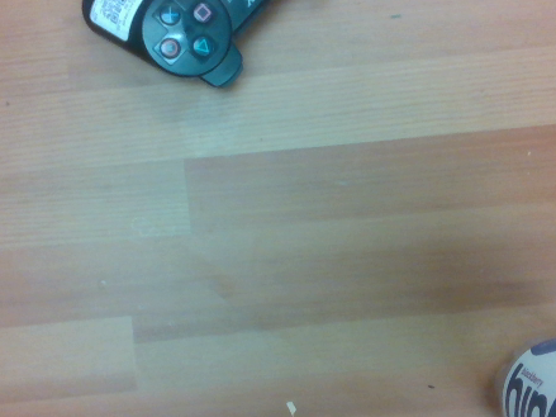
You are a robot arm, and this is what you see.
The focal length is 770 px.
Can you tell how far the spot at (318, 56) is from the camera? Measure in millimeters. -> 433 mm
Estimate the camera's range to the spot at (372, 279). Measure in millimeters. -> 430 mm
camera to the spot at (455, 202) distance pls
Measure in millimeters. -> 431 mm
depth from camera for the spot at (310, 134)
Measure in millimeters. -> 432 mm
